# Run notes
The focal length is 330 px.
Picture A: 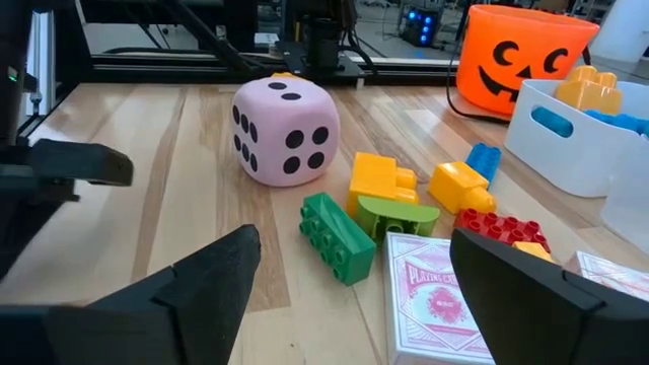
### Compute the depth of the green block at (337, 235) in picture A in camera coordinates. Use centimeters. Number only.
21.9

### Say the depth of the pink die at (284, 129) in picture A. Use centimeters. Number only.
26.9

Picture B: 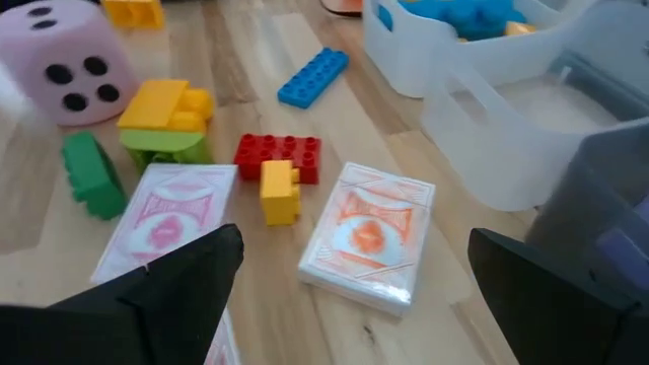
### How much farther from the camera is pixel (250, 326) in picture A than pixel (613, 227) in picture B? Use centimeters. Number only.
3.5

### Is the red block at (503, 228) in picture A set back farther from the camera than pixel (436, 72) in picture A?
nope

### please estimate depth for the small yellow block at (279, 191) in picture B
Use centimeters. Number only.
21.0

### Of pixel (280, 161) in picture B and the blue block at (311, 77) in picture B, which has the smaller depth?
pixel (280, 161) in picture B

